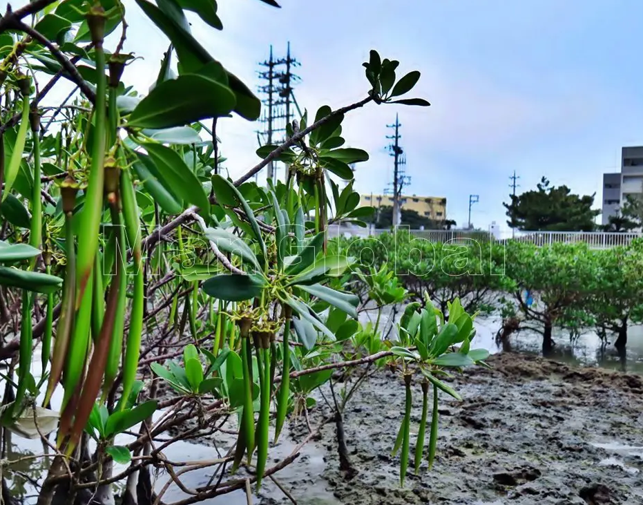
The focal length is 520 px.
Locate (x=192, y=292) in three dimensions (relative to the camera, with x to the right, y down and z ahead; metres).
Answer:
(-0.27, 0.08, 1.07)

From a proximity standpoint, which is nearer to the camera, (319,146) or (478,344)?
(319,146)

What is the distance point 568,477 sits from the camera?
1965mm

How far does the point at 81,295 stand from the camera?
0.25 meters

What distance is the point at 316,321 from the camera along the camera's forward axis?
0.52 m

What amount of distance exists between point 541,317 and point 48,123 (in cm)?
531

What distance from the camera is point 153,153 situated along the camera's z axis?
320 millimetres

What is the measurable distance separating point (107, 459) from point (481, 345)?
16.2 ft

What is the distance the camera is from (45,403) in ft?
1.15

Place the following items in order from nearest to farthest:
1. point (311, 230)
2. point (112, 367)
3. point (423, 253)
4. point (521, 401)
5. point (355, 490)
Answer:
point (112, 367)
point (311, 230)
point (355, 490)
point (521, 401)
point (423, 253)

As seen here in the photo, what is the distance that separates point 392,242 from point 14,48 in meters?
5.94

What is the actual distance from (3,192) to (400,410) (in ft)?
8.39

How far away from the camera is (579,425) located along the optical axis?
258 cm

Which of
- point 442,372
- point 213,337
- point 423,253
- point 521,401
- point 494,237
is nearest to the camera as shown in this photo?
point 442,372

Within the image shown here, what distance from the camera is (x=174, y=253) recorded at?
1342mm

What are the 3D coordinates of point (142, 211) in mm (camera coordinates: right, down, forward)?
(-359, -83, 1024)

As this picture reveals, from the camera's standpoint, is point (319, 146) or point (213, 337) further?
point (213, 337)

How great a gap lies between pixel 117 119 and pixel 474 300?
5.02 m

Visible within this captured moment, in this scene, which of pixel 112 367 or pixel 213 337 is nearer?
pixel 112 367

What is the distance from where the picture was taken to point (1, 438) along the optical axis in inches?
56.3

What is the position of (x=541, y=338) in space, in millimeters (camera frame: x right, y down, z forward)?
(2542, 993, 6074)

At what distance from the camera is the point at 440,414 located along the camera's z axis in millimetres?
2680

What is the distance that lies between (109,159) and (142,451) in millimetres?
1619
